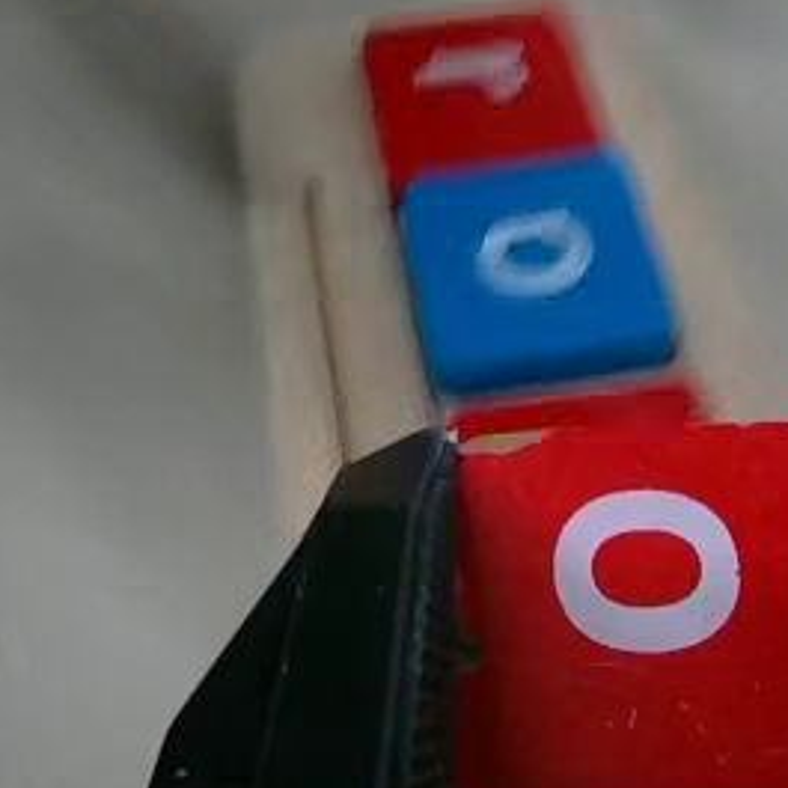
Does the blue block seen at x=536, y=286 stretch wider than 40 millimetres? Return JSON.
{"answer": false}
How far does the camera sit from the blue block seen at x=536, y=286 in millimeters? Return JSON.
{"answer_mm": 139}
